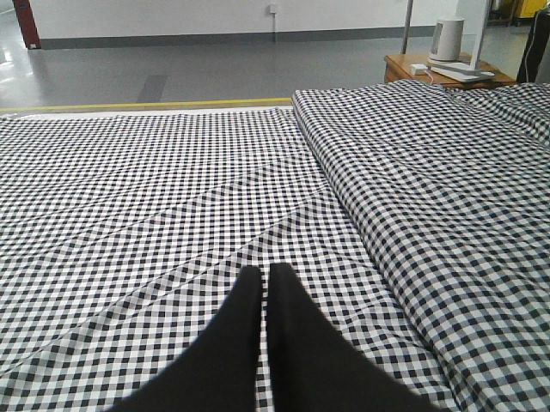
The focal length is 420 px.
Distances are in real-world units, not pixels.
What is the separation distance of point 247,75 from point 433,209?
10.115 ft

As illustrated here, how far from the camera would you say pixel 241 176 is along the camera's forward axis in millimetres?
1064

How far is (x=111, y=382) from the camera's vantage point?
0.573 metres

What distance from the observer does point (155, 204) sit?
962 mm

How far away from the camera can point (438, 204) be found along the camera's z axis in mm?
794

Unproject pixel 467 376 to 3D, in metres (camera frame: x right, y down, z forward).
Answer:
(0.240, 0.225, 0.508)

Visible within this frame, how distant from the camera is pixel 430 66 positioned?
184.0cm

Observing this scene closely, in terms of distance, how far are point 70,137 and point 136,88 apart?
2.243 meters

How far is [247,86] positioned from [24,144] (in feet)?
7.616

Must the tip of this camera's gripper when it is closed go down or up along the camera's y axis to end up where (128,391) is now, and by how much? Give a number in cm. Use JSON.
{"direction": "down", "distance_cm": 23.7}

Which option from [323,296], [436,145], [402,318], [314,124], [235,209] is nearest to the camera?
[402,318]

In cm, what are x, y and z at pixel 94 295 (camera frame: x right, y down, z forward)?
(-28.5, 18.1, 71.4)

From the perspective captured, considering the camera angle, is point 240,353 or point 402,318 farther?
point 402,318

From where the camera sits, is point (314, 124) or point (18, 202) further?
point (314, 124)

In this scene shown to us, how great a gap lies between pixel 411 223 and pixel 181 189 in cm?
53.7

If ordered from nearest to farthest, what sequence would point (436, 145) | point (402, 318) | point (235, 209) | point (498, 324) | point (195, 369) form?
point (195, 369)
point (498, 324)
point (402, 318)
point (235, 209)
point (436, 145)

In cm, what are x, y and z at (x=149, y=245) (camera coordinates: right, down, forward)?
(-22.4, 11.4, 82.9)

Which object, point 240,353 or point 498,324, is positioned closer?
point 240,353

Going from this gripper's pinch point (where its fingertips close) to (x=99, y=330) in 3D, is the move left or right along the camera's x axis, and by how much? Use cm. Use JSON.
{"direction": "left", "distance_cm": 24.9}

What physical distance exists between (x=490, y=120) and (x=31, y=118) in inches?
55.29

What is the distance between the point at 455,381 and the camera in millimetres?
527

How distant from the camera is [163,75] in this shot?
369.1 cm

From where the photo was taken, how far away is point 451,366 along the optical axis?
0.532 meters

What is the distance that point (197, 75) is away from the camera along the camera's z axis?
3.667 meters

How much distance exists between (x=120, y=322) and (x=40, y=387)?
0.132 metres

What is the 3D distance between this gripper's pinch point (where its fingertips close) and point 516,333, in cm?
54.1

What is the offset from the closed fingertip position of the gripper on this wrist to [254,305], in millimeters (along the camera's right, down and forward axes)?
(-2, -4, -27)
